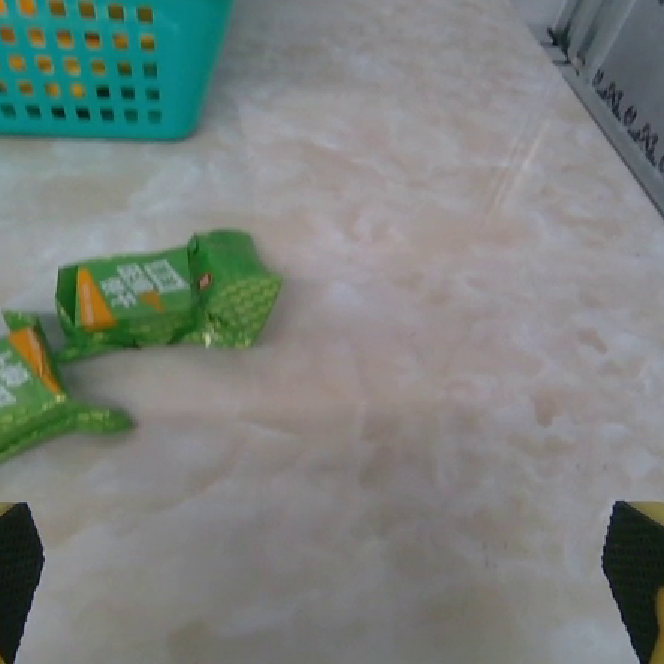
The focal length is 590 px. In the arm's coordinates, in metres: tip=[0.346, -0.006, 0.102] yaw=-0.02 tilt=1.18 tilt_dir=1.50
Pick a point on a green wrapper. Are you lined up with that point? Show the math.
Green wrapper: pixel (207, 293)
Spot straight below the gripper: (282, 658)
Error right in the picture ≈ -0.034 m
Error up in the picture ≈ 0.112 m
Picture right, in the arm's axes = (cos(yaw), sin(yaw)) = (cos(-0.02), sin(-0.02)) = (1.000, -0.020)
Picture up, in the arm's axes = (-sin(yaw), cos(yaw)) = (0.020, 1.000)
Move = error right × picture right + error up × picture up = -0.034 × (1.000, -0.020) + 0.112 × (0.020, 1.000) = (-0.032, 0.113) m
Target = tip + move = (0.346, -0.006) + (-0.032, 0.113) = (0.314, 0.107) m
Length of the move = √((-0.032)² + 0.113²) = 0.117 m
Lined up (within 0.02 m)? 0.117 ≥ 0.02, so no
